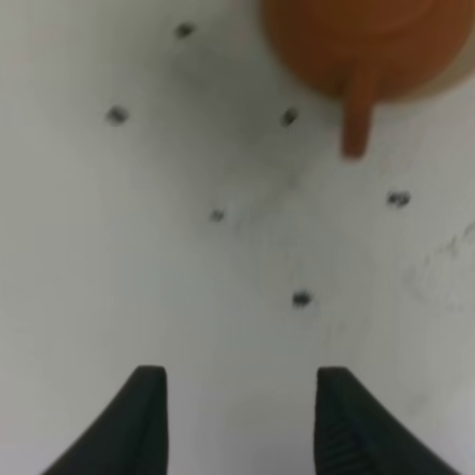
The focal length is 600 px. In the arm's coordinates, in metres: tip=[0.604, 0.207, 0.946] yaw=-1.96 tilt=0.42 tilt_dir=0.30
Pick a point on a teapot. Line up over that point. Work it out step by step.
Teapot: at (373, 34)
Where the gripper would land: (335, 269)
Error right in the image ≈ 0.018 m
Error up in the image ≈ 0.110 m
Image right, in the arm's axes = (cos(yaw), sin(yaw)) = (cos(-1.96), sin(-1.96)) = (-0.379, -0.925)
Image up, in the arm's axes = (-sin(yaw), cos(yaw)) = (0.925, -0.379)
Move = error right × image right + error up × image up = 0.018 × (-0.379, -0.925) + 0.110 × (0.925, -0.379) = (0.095, -0.058) m
Target = tip + move = (0.604, 0.207) + (0.095, -0.058) = (0.699, 0.149) m
Length of the move = √(0.095² + (-0.058)²) = 0.111 m
Lined up already (within 0.02 m)? 0.111 ≥ 0.02, so no
